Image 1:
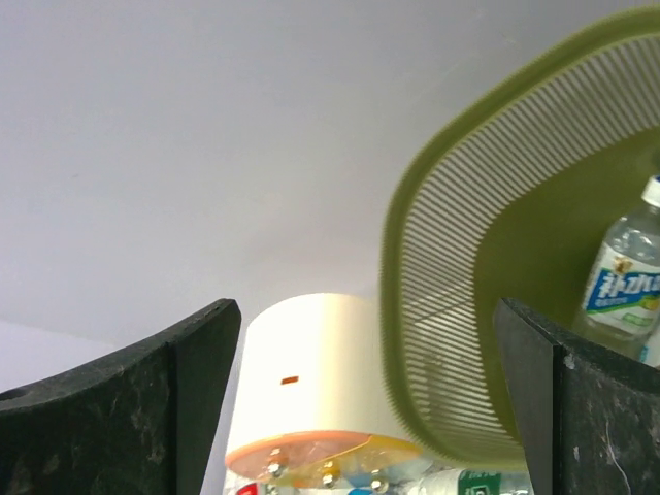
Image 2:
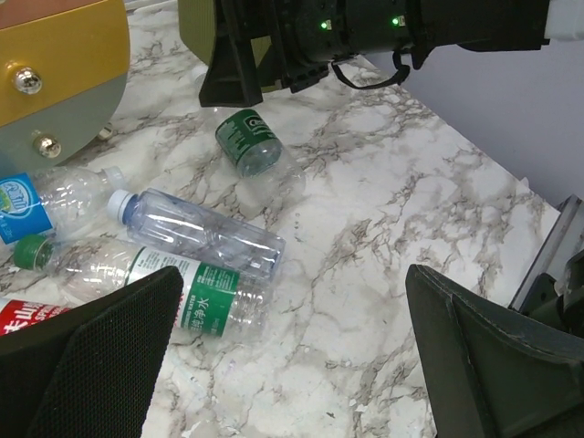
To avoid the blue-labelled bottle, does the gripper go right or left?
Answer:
Right
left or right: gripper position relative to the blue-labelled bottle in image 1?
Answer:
Left
